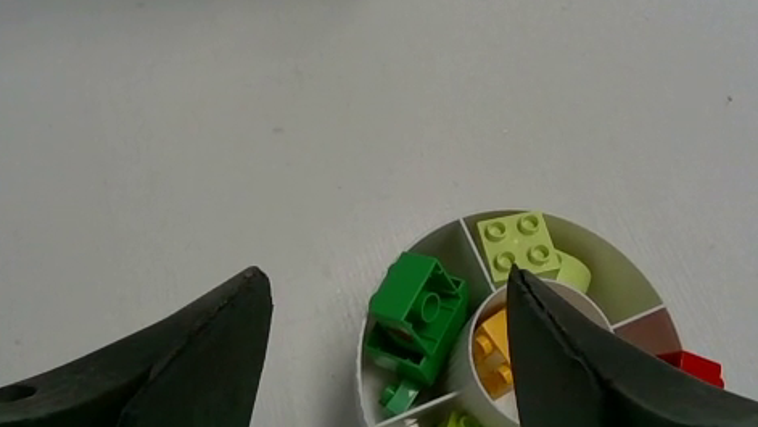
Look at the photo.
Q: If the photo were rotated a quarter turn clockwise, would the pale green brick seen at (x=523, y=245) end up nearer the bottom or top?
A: bottom
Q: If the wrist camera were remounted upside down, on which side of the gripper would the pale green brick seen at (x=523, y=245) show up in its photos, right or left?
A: left
